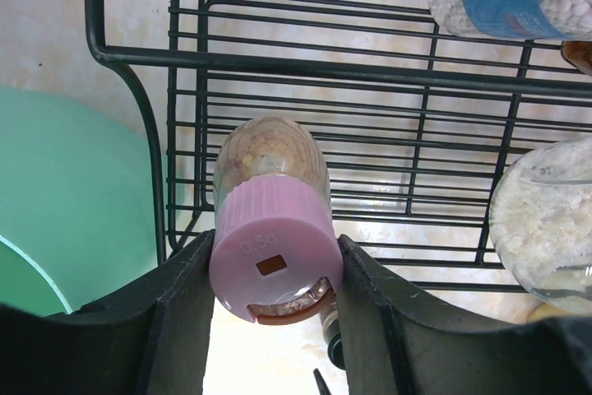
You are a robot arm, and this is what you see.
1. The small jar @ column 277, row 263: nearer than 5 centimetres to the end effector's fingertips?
Yes.
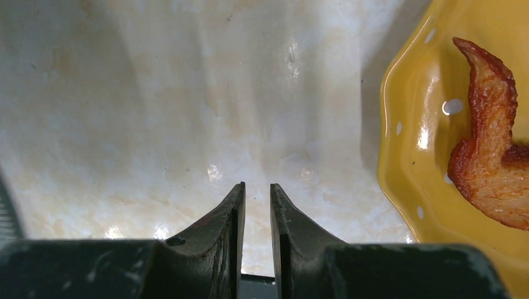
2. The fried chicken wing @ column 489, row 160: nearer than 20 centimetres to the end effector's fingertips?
Yes.
